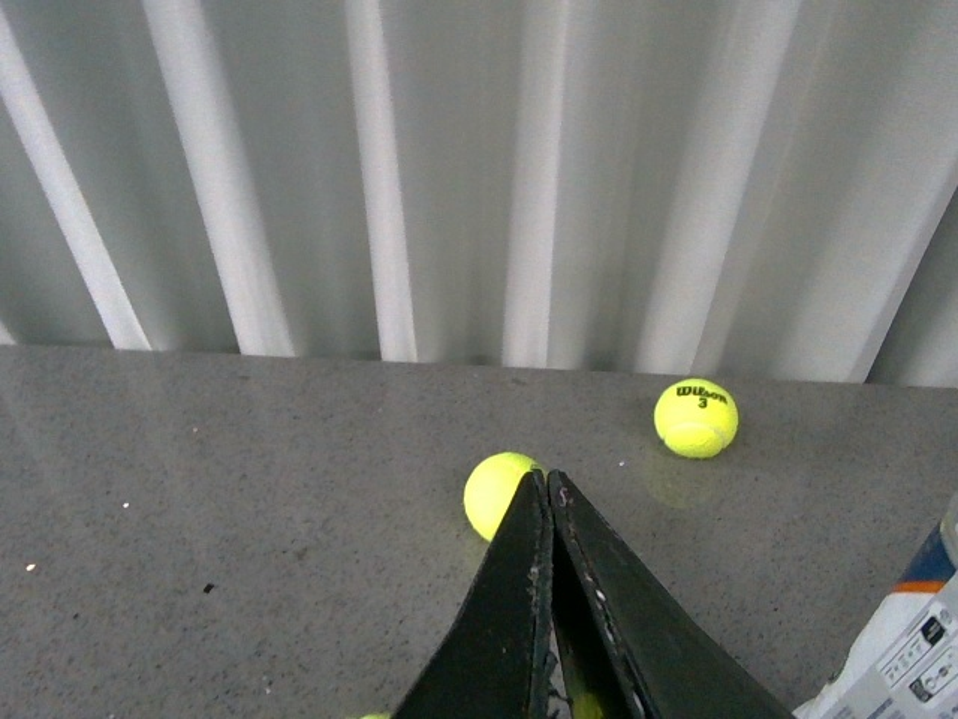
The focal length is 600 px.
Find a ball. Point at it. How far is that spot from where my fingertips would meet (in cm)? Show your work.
Where the fingertips would meet: pixel (530, 494), depth ≈ 10.2 cm
Ball: pixel (696, 412), depth ≈ 49.8 cm
Ahead = object depth - fingertip depth = 49.8 - 10.2 = 39.6 cm
Right of the fingertips ≈ 17.4 cm
Down from the fingertips ≈ 1.6 cm
Distance = √(ahead² + right² + down²) = √(39.6² + 17.4² + 1.6²) = 43.3 cm
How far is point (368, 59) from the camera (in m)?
0.456
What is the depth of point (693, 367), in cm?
63.4
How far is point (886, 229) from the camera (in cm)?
53.3
